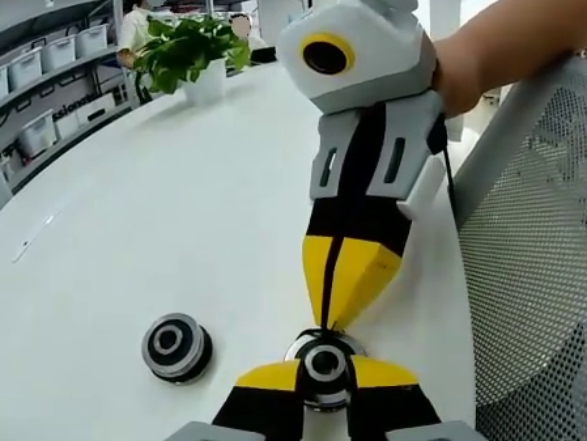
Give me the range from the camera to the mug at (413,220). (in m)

No mug in view.

how far is the surface at (315,246) from the surface at (191,186) in real life
(in m)

0.230m.

Could you estimate how far the surface at (517,76) is from the camera (m)?

0.158m.

Guess how far the wheel at (326,367) is from the lens. (in m)

0.122m.

